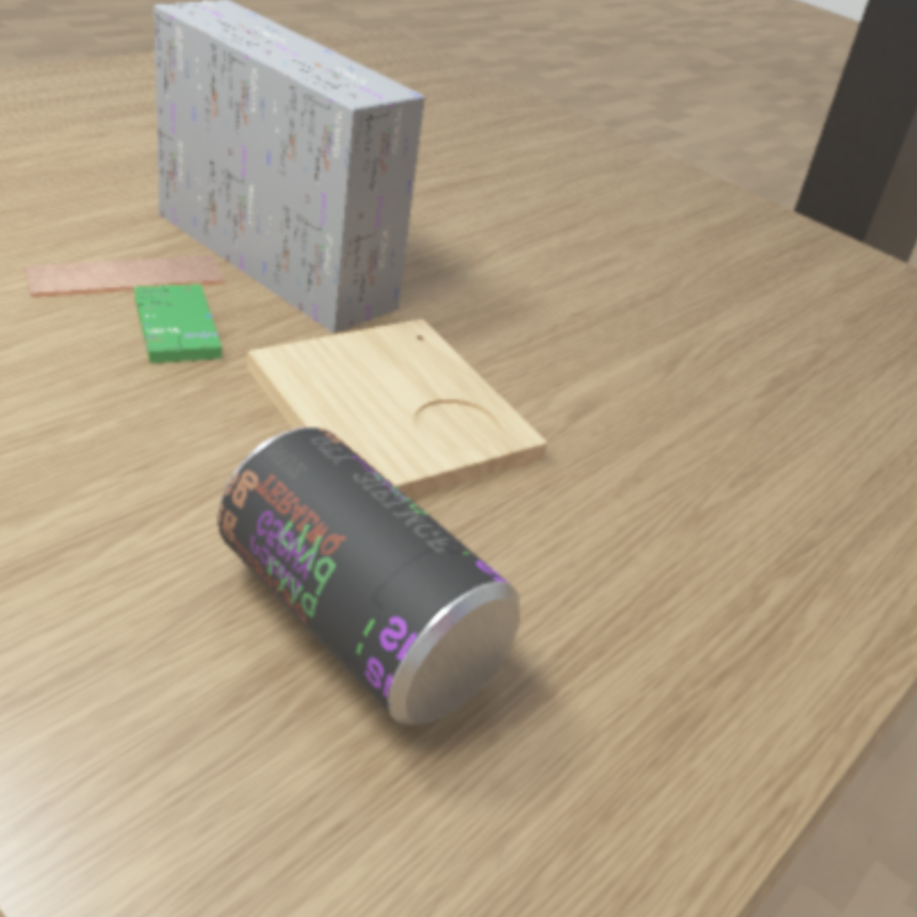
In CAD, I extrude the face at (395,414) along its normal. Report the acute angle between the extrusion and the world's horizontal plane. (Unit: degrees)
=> approximately 90 deg
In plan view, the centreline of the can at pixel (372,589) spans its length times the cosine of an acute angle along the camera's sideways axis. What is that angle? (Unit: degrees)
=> approximately 48 deg
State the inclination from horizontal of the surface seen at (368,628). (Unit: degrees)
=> approximately 63 deg
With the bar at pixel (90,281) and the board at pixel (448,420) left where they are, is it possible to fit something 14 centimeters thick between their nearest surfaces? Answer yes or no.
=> no
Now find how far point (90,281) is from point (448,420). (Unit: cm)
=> approximately 24 centimeters
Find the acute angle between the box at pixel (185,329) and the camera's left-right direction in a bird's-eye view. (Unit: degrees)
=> approximately 70 deg
